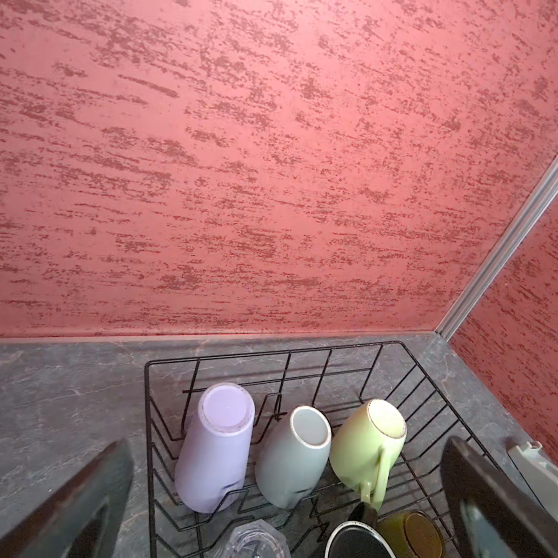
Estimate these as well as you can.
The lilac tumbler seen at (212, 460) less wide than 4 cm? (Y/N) N.
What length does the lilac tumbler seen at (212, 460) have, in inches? ~5.6 in.
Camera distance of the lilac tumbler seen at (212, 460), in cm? ~31.8 cm.
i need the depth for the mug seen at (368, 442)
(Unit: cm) ~40.6 cm.
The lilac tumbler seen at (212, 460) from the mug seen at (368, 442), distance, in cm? ~20.3 cm.
